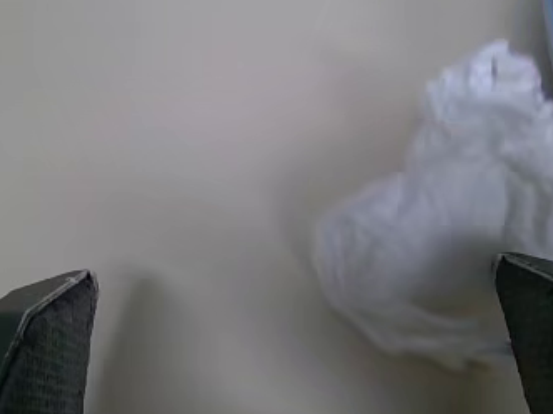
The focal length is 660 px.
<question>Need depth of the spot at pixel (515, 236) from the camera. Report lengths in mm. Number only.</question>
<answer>108</answer>
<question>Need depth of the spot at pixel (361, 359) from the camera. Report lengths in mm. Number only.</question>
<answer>113</answer>
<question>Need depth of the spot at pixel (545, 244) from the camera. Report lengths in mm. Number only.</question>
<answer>107</answer>
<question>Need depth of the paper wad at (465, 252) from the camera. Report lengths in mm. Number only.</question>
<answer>109</answer>
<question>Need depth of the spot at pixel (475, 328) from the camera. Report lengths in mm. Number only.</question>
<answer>110</answer>
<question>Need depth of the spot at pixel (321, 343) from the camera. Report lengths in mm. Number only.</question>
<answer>115</answer>
